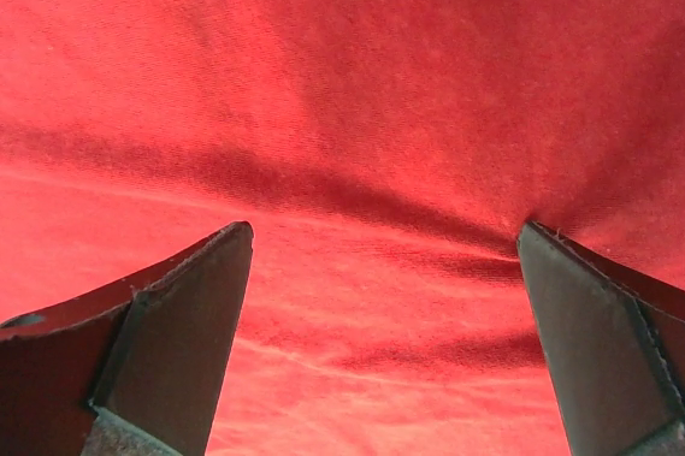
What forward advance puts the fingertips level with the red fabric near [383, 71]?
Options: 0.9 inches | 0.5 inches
0.9 inches
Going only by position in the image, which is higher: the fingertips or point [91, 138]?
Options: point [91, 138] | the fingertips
point [91, 138]
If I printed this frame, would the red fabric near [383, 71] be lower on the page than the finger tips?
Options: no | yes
no
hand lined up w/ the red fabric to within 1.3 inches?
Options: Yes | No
No
